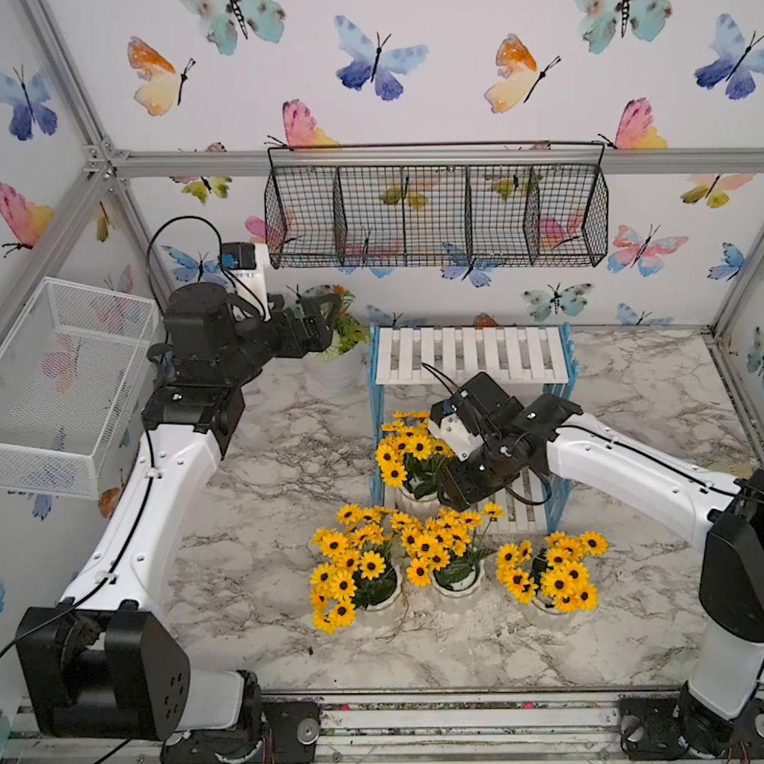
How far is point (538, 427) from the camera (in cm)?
61.4
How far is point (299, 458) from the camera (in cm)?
103.0
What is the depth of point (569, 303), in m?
1.229
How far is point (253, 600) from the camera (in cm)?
87.0
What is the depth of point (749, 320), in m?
1.213
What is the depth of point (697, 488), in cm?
50.5
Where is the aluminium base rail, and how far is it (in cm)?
(477, 728), 76.6 cm
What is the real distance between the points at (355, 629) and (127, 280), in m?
0.760
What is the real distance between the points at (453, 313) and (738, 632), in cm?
86.3
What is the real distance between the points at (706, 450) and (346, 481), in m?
0.662
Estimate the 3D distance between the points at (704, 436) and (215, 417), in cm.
89.2
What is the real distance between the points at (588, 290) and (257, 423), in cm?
73.3
